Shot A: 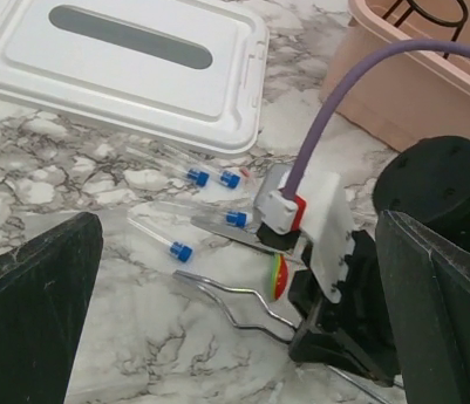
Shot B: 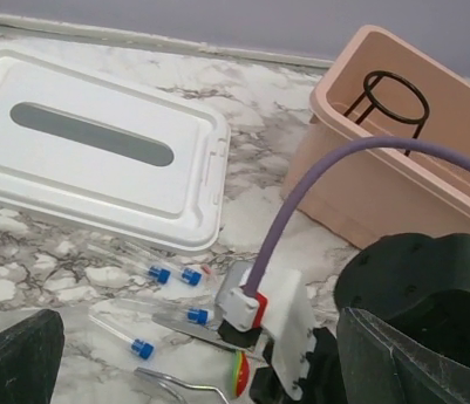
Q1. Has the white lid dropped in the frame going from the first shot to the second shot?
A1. yes

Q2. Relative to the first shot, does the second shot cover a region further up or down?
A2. up

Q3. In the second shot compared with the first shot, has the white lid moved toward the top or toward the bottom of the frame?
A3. toward the bottom

